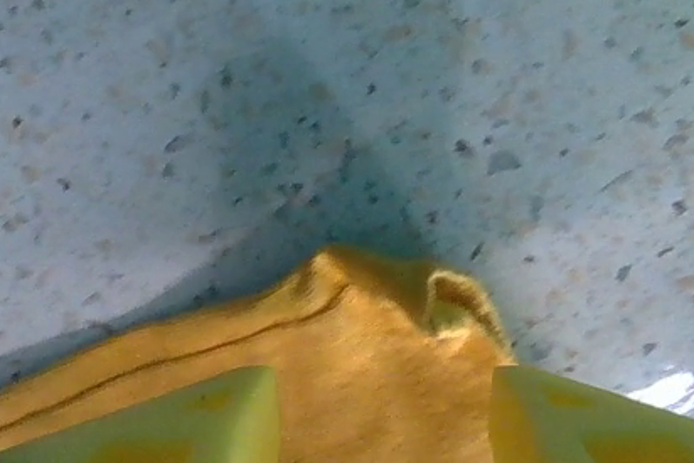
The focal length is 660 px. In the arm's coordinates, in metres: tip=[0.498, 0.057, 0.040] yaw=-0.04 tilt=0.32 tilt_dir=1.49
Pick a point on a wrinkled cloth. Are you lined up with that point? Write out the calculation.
Wrinkled cloth: pixel (383, 351)
Where the gripper would land: (380, 339)
Gap right in the picture ≈ 0.000 m
Gap up in the picture ≈ -0.003 m
Picture right, in the arm's axes = (cos(yaw), sin(yaw)) = (cos(-0.04), sin(-0.04)) = (0.999, -0.040)
Picture up, in the arm's axes = (-sin(yaw), cos(yaw)) = (0.040, 0.999)
Move = gap right * picture right + gap up * picture up = 0.000 * (0.999, -0.040) + (-0.003) * (0.040, 0.999) = (0.000, -0.003) m
Goal = tip + move = (0.498, 0.057) + (0.000, -0.003) = (0.498, 0.054) m
Length of the move = sqrt(0.000^2 + (-0.003)^2) = 0.003 m
Lined up (within 0.02 m)? 0.003 < 0.02, so yes
